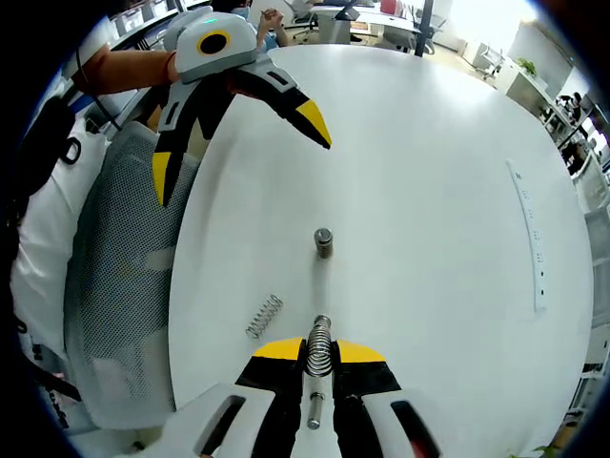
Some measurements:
- Any idea how far the loose spring at <263, 316> is from pixel <356, 154>? No need to be exact.
- Somewhere around 0.24 metres.
- Which is closest to the camera between pixel <472, 306> and pixel <356, 154>?
- Pixel <472, 306> is closer.
- Work out how far pixel <391, 111> is from the camera's viewpoint. No need to be exact.
- That's 0.28 metres.
- Say whether pixel <337, 321> is located less than 0.1 metres from the camera that shot this. Reply YES or NO.
- NO
- How far does the loose spring at <263, 316> lie from the point of view of this shot? No need to be exact.
- Around 0.21 metres.
